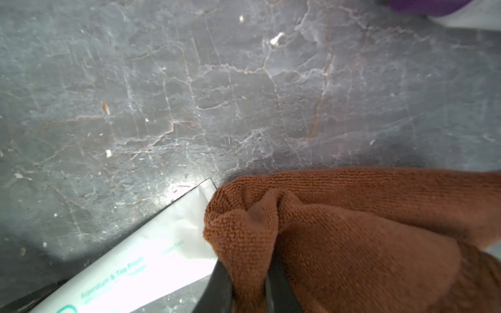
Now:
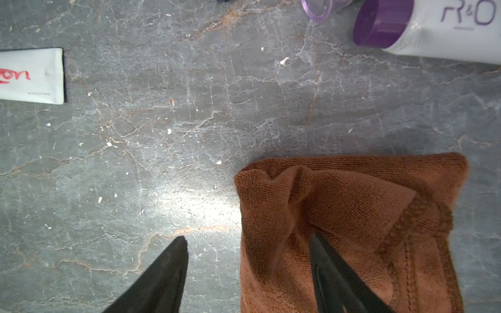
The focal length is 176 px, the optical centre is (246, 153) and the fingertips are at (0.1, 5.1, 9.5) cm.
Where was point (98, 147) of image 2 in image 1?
[3, 180]
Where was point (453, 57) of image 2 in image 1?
out of view
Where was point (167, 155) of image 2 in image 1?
[110, 187]
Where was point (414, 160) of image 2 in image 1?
[457, 185]
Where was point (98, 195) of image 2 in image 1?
[18, 245]
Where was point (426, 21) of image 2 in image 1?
out of view
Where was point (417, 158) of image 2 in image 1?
[463, 182]
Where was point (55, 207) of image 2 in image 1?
out of view
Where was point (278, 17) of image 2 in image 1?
out of view
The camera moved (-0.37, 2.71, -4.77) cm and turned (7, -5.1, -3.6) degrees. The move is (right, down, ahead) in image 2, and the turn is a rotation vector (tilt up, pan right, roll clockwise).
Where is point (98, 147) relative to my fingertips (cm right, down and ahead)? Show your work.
In image 1: (3, 180)
Lens distortion: small
Corrected for the turn = (3, 180) rotated by (-7, 5.1, 3.6) degrees = (38, 185)
Disparity in x = 38 - 98 = -60 px
Pixels from centre = 38 - 246 = -208 px
Depth = (focal length · move right - pixels from centre · move ahead) / disparity = (176 · (-0.37) - (-208) · (-4.77)) / (-60) = (-65.12 - 992.16) / (-60) = -1057.28 / (-60) = 17.6 cm
Right of the camera ≈ -14.9 cm
Down from the camera ≈ -0.5 cm
From the fingertips = (right, down, depth) - fingertips = (-14.9, -0.5, 17.6) - (0.1, 5.1, 9.5) = (-15.0, -5.6, 8.1) cm
Would the fingertips close on that exact spot? no
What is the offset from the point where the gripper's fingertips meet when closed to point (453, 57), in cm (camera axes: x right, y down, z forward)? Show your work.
In image 1: out of view, so can't triangulate
Estimated depth ≈ 11.5 cm
Right of the camera ≈ 13.6 cm
Down from the camera ≈ -5.8 cm
From the fingertips = (right, down, depth) - fingertips = (13.6, -5.8, 11.5) - (0.1, 5.1, 9.5) = (13.5, -10.9, 2.0) cm
Would the fingertips close on that exact spot? no
